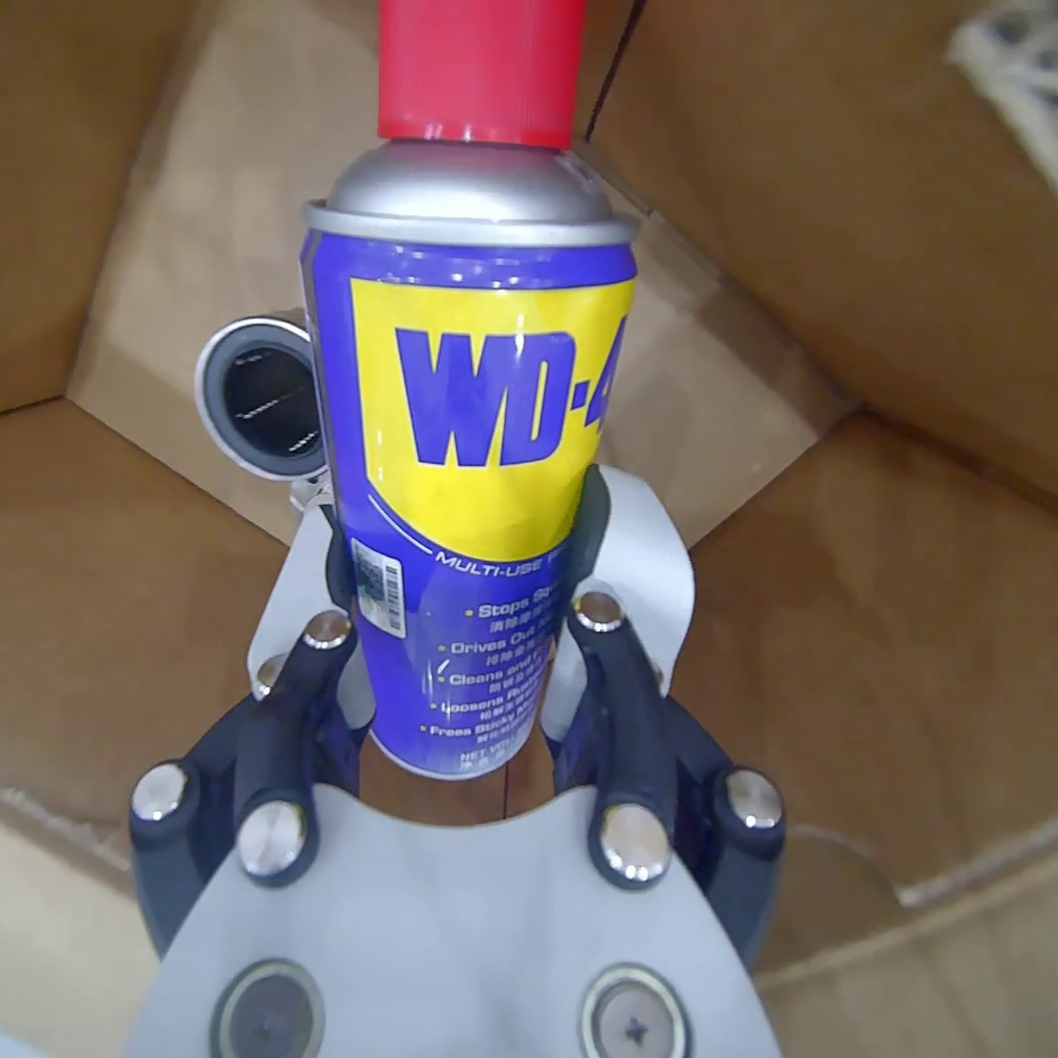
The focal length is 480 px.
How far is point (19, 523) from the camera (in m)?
0.18
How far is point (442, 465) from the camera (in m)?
0.08
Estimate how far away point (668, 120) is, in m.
0.10
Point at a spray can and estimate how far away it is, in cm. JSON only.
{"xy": [470, 266], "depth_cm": 6.8}
